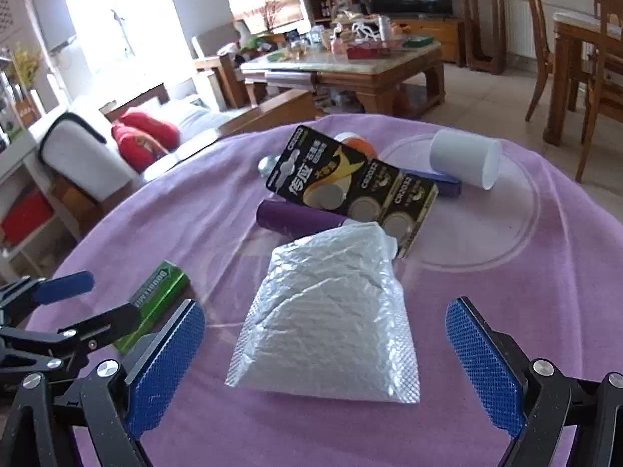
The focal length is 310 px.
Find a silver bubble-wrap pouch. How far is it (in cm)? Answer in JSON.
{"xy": [326, 312], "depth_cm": 16.1}
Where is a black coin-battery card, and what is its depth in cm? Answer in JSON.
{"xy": [351, 187], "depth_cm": 22.9}
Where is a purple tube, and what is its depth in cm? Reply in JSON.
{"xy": [300, 219], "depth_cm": 22.0}
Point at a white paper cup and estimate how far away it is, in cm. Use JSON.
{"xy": [466, 159], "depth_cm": 22.2}
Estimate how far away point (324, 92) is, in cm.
203.0
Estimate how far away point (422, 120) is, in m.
1.89
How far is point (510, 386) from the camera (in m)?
0.06
